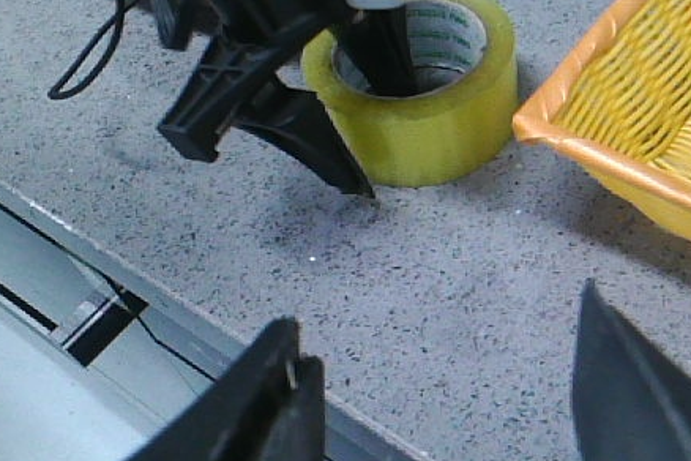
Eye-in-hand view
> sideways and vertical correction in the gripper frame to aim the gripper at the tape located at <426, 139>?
Left 5 mm, down 52 mm.
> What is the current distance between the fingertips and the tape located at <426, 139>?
Approximately 260 mm.
